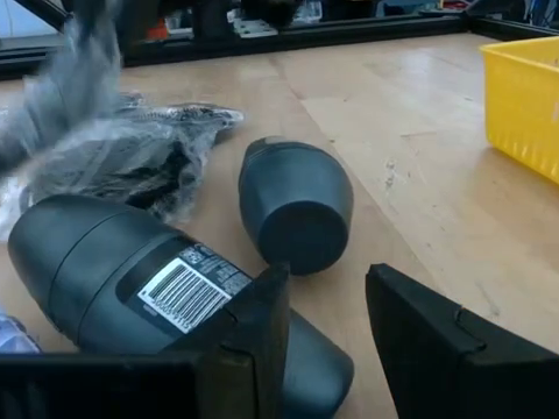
Need depth of the shorter dark rounded bottle at (294,204) from the camera. Give it in centimetres. Answer in a sentence.

Measured from the camera, the shorter dark rounded bottle at (294,204) is 12.4 cm away.

How far into the scene is the white barcode label at (186,295), counting from the camera? Give it in centimetres. Answer in a sentence.

The white barcode label at (186,295) has a depth from the camera of 10.4 cm.

Camera distance of the spot at pixel (388,335)? Give it in centimetres. Answer in a sentence.

The distance from the camera to the spot at pixel (388,335) is 8.7 cm.

Looking from the camera, how much further away is the spot at pixel (147,58) than the spot at pixel (260,164)? Give it in centimetres. Answer in a sentence.

The offset in depth of the spot at pixel (147,58) relative to the spot at pixel (260,164) is 32.4 cm.

Guess how far the spot at pixel (94,277) is from the lens. Give it in centimetres. Answer in a sentence.

The depth of the spot at pixel (94,277) is 10.7 cm.

Compute the depth of the spot at pixel (126,69) in camera coordinates. Give it in centimetres. Answer in a sentence.

The camera depth at the spot at pixel (126,69) is 46.7 cm.

Hey, which is nearer the camera, the spot at pixel (226,180) or the spot at pixel (278,192)? Answer in a sentence.

Of the spot at pixel (226,180) and the spot at pixel (278,192), the camera is closer to the spot at pixel (278,192).

The white barcode label at (186,295) is how far from the shorter dark rounded bottle at (294,204)? Give it in centimetres. Answer in a sentence.

The 3D distance between the shorter dark rounded bottle at (294,204) and the white barcode label at (186,295) comes to 4.4 cm.

